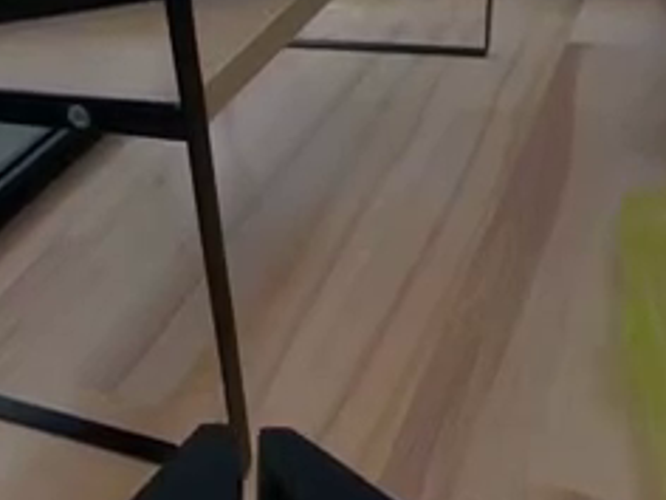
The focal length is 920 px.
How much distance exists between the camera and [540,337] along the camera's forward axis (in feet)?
1.314

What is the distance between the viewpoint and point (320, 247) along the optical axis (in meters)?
0.464

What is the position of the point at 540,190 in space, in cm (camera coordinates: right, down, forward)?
(10.3, -2.9, 49.8)

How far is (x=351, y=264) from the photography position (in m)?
0.451

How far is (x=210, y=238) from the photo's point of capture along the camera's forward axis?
0.911 feet

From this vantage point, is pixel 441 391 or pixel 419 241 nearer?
pixel 441 391

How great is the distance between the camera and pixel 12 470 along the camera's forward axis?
0.341m

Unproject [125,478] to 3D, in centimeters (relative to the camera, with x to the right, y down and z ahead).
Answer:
(-7.9, 8.7, 33.7)

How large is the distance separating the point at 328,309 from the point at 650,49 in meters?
0.327

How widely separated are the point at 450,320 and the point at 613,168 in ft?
0.512

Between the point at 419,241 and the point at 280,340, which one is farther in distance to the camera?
the point at 419,241

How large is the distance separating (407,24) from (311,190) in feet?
0.781

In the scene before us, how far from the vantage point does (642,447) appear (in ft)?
1.137

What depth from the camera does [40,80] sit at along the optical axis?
0.271 m

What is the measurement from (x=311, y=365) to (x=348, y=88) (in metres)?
0.272

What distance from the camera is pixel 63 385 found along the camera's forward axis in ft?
1.255

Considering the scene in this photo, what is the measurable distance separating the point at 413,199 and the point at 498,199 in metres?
0.042

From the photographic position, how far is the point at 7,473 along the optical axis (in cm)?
34.0

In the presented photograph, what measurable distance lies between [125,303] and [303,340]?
0.298 feet

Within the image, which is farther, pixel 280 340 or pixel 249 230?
pixel 249 230

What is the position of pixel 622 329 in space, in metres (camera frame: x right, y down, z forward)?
(0.117, 0.034, 0.402)
